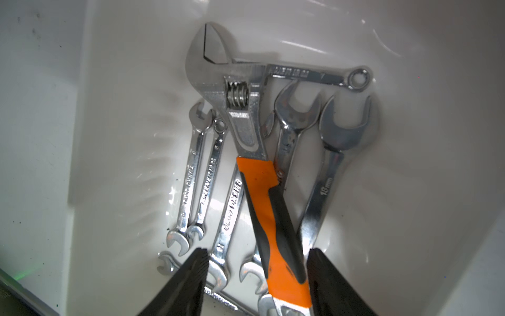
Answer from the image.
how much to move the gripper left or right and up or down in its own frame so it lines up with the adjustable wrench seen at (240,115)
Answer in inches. 0.3 left, 2.4 up
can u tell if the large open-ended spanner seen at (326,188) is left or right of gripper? right
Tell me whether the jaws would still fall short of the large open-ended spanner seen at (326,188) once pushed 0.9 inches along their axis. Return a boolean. true
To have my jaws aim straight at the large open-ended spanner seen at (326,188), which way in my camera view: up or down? up
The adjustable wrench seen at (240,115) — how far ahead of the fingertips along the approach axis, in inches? 1.8
